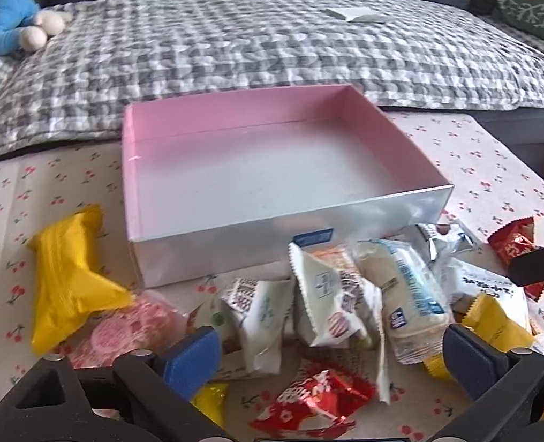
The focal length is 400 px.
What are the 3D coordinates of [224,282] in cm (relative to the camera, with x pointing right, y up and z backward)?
(-3.4, -4.3, -27.9)

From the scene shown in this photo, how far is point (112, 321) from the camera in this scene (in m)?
0.228

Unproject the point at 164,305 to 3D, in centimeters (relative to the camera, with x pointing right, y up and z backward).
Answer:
(-6.9, -5.2, -24.5)

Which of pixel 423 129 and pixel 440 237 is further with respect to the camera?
pixel 423 129

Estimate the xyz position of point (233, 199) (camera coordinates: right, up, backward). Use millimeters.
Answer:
(-34, 18, -344)

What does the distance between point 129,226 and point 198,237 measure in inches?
1.85

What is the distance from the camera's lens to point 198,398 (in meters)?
0.200

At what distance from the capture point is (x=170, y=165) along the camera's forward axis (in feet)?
1.222

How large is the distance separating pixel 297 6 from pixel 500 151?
16.33 inches

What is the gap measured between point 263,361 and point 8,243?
25.6 centimetres

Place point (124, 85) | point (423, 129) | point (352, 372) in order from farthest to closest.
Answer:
1. point (423, 129)
2. point (124, 85)
3. point (352, 372)

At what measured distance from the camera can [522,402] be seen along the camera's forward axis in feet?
0.209

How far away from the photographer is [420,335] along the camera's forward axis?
0.212 meters

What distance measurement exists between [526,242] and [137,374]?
1.032ft

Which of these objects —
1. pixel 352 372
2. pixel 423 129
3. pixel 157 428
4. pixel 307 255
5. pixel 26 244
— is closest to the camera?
pixel 157 428

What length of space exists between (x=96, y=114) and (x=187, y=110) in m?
0.105

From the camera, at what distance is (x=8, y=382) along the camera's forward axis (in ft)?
0.691

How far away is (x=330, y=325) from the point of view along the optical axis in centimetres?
19.3

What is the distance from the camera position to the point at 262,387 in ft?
0.732

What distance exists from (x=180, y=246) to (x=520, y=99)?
0.587m

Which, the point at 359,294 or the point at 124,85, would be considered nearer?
the point at 359,294

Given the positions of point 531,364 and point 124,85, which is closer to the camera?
point 531,364

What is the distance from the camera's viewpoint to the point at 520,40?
0.835 meters
